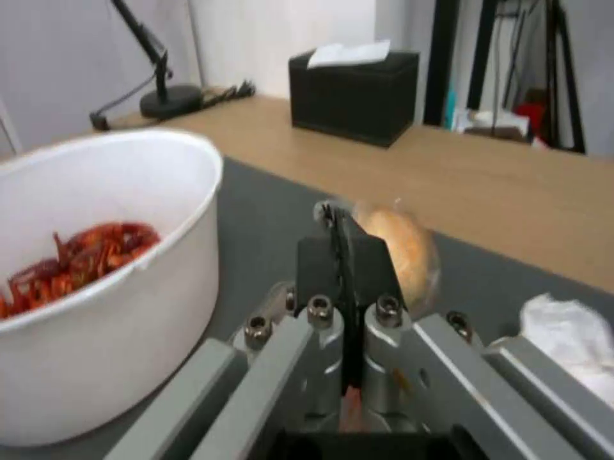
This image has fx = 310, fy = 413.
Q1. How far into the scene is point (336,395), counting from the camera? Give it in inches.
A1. ~3.8 inches

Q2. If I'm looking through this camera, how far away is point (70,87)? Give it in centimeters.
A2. ~90.1 centimeters

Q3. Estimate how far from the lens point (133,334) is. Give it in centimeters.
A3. ~19.3 centimeters

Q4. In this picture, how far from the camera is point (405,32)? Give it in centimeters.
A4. ~69.4 centimeters

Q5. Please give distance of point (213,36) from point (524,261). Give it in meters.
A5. ~0.809 meters

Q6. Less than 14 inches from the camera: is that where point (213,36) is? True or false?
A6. false

